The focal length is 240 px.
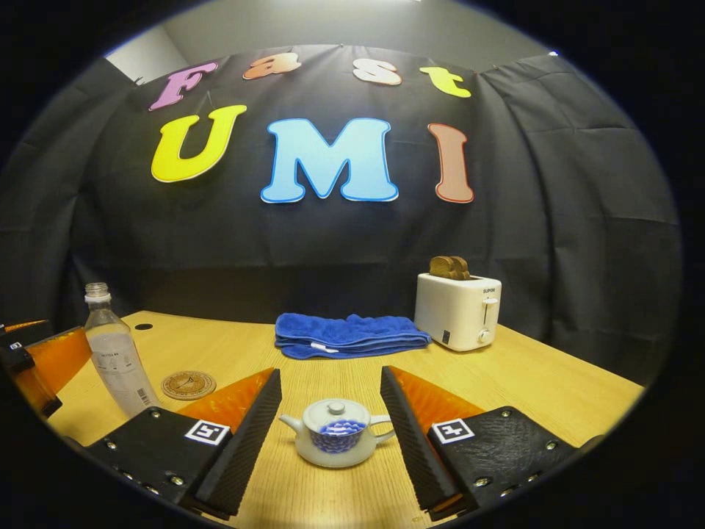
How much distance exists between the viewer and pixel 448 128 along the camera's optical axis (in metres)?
0.670

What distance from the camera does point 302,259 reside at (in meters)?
0.604

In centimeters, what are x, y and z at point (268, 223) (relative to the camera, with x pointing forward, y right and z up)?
(58.5, -21.9, 12.3)

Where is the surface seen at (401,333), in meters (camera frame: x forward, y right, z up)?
(0.479, 0.107, -0.167)

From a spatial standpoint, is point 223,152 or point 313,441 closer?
point 313,441

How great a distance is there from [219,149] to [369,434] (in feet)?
2.489

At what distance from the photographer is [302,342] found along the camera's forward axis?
45.4 cm

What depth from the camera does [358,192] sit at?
2.006 feet

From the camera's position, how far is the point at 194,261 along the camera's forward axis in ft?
1.823

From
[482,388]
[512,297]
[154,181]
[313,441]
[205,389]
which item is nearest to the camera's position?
[313,441]

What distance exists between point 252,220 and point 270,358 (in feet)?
1.302

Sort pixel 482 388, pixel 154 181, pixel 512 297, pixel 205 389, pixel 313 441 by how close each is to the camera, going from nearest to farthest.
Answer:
pixel 313 441
pixel 205 389
pixel 482 388
pixel 154 181
pixel 512 297

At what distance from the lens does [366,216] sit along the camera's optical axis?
2.041 ft

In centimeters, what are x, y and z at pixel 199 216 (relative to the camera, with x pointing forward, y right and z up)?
(55.0, -42.3, 15.8)

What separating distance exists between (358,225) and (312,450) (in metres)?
0.565

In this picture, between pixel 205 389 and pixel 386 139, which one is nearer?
pixel 205 389

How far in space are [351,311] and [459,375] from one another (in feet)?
1.183

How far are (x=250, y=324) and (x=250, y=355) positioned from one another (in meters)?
0.214

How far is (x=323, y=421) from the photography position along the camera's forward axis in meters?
0.150

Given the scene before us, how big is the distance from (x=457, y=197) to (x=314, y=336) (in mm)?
621

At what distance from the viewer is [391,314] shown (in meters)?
0.655

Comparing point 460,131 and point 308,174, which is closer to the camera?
point 308,174

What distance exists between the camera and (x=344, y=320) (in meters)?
0.575
